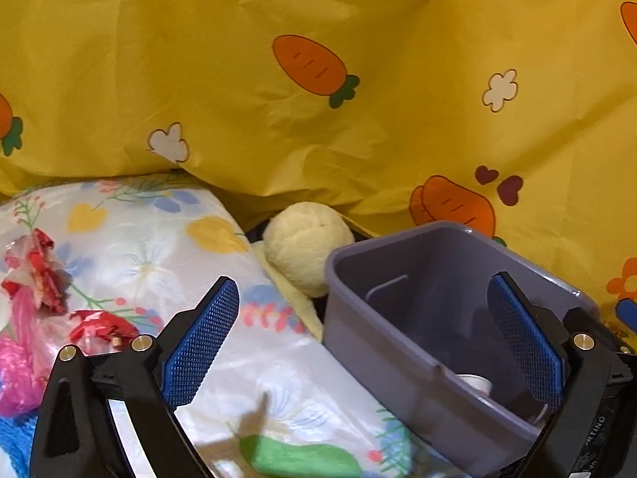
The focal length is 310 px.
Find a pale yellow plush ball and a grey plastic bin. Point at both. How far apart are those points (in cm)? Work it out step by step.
Pale yellow plush ball: at (300, 237), depth ≈ 40.6 cm
Grey plastic bin: at (407, 320), depth ≈ 40.2 cm
Difference across the image ≈ 18.6 cm
Depth difference = 40.6 − 40.2 = 0.4 cm
Total distance = √(difference across the image² + depth difference²) = √(18.6² + 0.4²) = 18.6 cm
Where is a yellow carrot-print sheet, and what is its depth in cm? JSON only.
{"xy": [539, 59], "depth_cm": 35.9}
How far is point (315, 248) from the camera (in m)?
0.406
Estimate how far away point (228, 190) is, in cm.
45.1
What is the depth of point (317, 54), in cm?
45.0
